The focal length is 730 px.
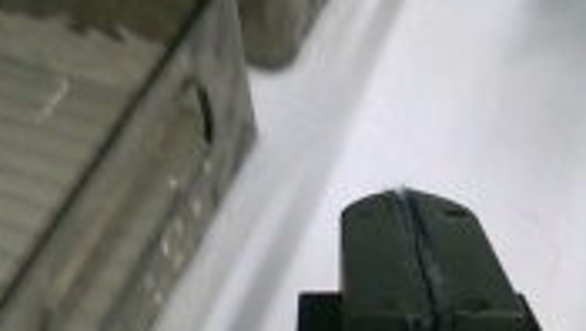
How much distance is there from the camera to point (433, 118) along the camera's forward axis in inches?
10.66

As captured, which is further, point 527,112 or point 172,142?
point 527,112

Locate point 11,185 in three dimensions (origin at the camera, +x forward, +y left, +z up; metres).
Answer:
(0.263, 0.099, -0.007)

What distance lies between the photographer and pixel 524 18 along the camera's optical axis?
30.1 centimetres

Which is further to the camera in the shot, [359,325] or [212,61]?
[212,61]

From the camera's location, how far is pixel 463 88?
0.279 metres

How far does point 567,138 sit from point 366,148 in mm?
74

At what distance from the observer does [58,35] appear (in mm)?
278

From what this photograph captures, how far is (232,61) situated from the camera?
9.07 inches

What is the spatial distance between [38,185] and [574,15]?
0.222 metres

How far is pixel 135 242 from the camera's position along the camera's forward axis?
0.663ft

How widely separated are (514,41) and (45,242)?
0.684 feet

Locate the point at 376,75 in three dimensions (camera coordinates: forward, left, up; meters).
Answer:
(0.286, -0.033, 0.035)

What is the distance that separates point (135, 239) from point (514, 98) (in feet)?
0.504

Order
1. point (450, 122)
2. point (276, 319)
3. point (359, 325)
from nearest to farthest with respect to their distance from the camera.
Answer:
1. point (359, 325)
2. point (276, 319)
3. point (450, 122)

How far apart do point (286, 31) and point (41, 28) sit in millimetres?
91

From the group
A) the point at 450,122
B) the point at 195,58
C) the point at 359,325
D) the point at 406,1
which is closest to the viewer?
the point at 359,325

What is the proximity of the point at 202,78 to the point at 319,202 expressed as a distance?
6.6cm

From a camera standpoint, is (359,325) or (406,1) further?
(406,1)

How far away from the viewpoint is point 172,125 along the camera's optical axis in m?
0.213

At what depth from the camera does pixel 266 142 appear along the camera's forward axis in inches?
10.60

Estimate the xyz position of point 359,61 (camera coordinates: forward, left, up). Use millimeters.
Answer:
(292, -27, 41)

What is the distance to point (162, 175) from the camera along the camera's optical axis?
211 mm
